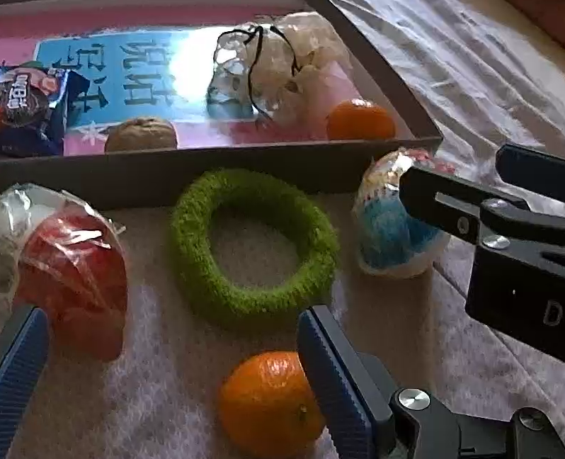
Relative to the camera, the point at [209, 52] sits at a depth of 30 centimeters.
The distance separating the point at [44, 397] and the point at [544, 108] is roughly 45 centimeters.
The z-distance from the camera to the point at [544, 108] is 36 centimeters.
In camera coordinates, the point at [188, 174] has a depth of 19 centimeters.
In this photo, of the point at [109, 265] and the point at [231, 39], the one closer to the camera is the point at [109, 265].
